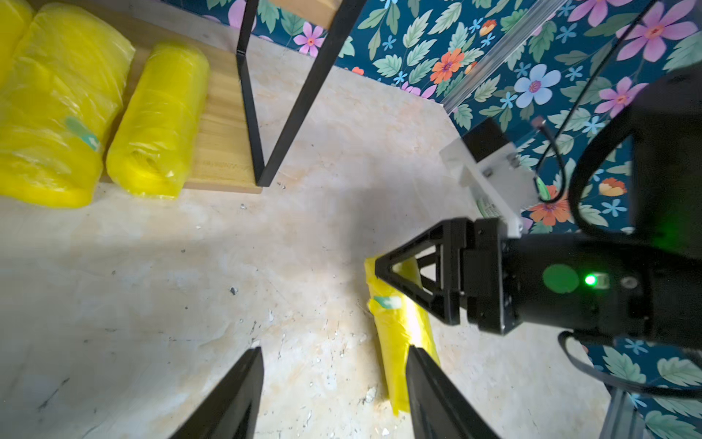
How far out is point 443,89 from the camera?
0.717 m

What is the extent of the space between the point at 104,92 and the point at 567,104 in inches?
31.70

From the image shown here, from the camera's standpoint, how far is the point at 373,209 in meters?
0.356

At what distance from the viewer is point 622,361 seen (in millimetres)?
507

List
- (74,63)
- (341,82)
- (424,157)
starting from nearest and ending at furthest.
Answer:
(74,63)
(341,82)
(424,157)

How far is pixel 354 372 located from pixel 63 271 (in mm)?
237

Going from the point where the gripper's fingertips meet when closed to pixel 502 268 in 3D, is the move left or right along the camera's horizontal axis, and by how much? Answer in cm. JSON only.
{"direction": "right", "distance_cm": 9.8}

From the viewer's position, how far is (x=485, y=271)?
144 millimetres

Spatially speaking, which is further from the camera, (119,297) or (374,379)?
(374,379)

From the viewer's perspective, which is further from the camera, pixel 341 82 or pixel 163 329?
pixel 341 82

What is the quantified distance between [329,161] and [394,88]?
359mm

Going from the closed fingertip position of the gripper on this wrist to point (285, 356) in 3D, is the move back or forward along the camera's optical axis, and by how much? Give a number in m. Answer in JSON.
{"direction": "forward", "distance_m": 0.116}

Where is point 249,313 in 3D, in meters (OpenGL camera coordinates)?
(-0.078, -0.074, -0.211)

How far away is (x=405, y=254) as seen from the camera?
0.197m

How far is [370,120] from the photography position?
46.6 cm

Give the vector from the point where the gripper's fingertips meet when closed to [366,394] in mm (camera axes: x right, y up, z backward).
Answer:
(25, -103, -136)

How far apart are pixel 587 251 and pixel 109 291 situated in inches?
11.59

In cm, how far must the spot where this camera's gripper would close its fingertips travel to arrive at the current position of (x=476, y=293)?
9.6

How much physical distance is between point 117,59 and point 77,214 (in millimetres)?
118

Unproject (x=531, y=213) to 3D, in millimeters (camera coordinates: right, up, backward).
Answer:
(497, 18, -631)

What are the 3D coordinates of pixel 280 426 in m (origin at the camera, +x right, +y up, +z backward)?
(-0.045, -0.148, -0.188)

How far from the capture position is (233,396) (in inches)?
2.88

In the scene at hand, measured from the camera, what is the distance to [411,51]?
1.864ft

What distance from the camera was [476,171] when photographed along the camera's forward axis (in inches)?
7.30

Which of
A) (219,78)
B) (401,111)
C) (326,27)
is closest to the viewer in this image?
(326,27)

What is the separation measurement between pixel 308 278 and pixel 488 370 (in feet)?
0.915

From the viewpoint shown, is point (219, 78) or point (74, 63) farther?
point (219, 78)
